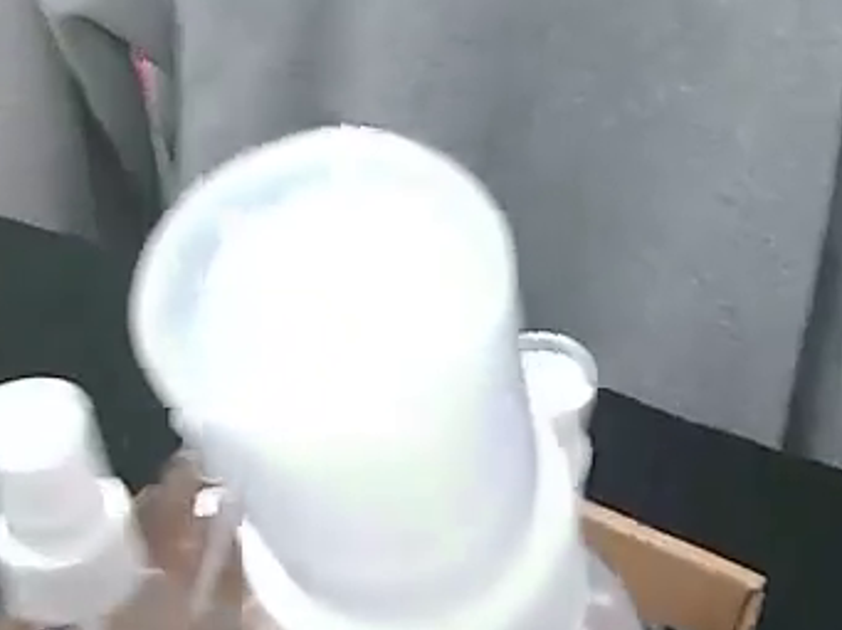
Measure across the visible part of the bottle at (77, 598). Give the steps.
True size: about 3.2 cm
Opposite edges: (0, 610), (171, 585)
Size in the image = sqrt((171 - 0)^2 + (610 - 585)^2) = 173 px
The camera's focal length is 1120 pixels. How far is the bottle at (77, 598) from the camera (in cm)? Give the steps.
Depth = focal length * true size / size in the image = 1120 * 3.2 / 173 = 20.7 cm
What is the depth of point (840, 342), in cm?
58.1
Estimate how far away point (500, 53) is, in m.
0.534
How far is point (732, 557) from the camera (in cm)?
34.5
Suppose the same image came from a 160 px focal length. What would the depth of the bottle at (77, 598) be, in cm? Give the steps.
Depth = focal length * true size / size in the image = 160 * 3.2 / 173 = 3.0 cm
